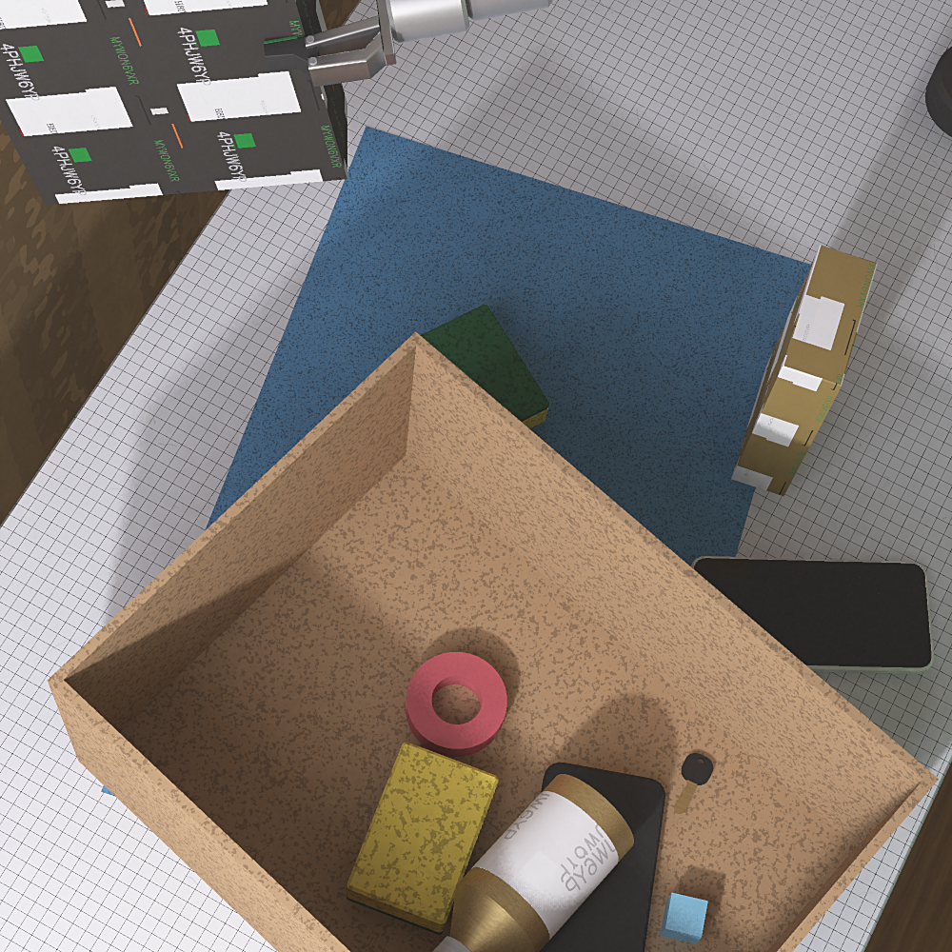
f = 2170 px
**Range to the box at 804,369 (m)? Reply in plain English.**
The camera is separated from the box at 804,369 by 1.30 metres.

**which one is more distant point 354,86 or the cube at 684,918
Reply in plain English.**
Comparing the cube at 684,918 and point 354,86, the more distant object is point 354,86.

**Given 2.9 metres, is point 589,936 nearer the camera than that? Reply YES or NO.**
YES.

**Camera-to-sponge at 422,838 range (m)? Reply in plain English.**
The distance from the camera to the sponge at 422,838 is 1.32 metres.

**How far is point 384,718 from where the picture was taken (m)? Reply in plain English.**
Point 384,718 is at a depth of 1.38 metres.

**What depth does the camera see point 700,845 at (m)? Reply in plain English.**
The range from the camera to point 700,845 is 1.36 metres.

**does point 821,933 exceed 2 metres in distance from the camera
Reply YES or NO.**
NO.

